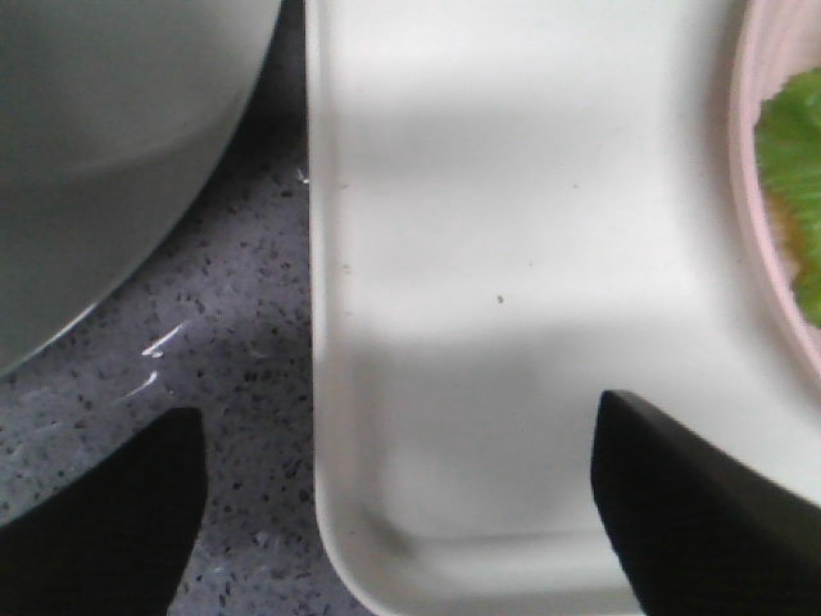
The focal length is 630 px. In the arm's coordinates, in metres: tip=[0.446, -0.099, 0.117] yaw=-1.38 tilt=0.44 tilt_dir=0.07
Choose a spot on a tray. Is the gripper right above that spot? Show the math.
Tray: at (529, 249)
Going straight down, the gripper lands at: (380, 405)
Error right in the picture ~ 0.041 m
Error up in the picture ~ 0.042 m
Picture right, in the arm's axes = (cos(yaw), sin(yaw)) = (cos(-1.38), sin(-1.38)) = (0.190, -0.982)
Picture up, in the arm's axes = (-sin(yaw), cos(yaw)) = (0.982, 0.190)
Move = error right * picture right + error up * picture up = 0.041 * (0.190, -0.982) + 0.042 * (0.982, 0.190) = (0.049, -0.032) m
Target = tip + move = (0.446, -0.099) + (0.049, -0.032) = (0.495, -0.131) m
Distance to move = sqrt(0.049**2 + (-0.032)**2) = 0.059 m
Lined up (within 0.02 m)? 0.059 >= 0.02, so no
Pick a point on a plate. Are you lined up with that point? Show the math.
Plate: at (123, 99)
Going straight down, the gripper lands at: (380, 405)
Error right in the picture ~ -0.066 m
Error up in the picture ~ 0.077 m
Picture right, in the arm's axes = (cos(yaw), sin(yaw)) = (cos(-1.38), sin(-1.38)) = (0.190, -0.982)
Picture up, in the arm's axes = (-sin(yaw), cos(yaw)) = (0.982, 0.190)
Move = error right * picture right + error up * picture up = -0.066 * (0.190, -0.982) + 0.077 * (0.982, 0.190) = (0.063, 0.079) m
Target = tip + move = (0.446, -0.099) + (0.063, 0.079) = (0.509, -0.020) m
Distance to move = sqrt(0.063**2 + 0.079**2) = 0.101 m
Lined up (within 0.02 m)? 0.101 >= 0.02, so no
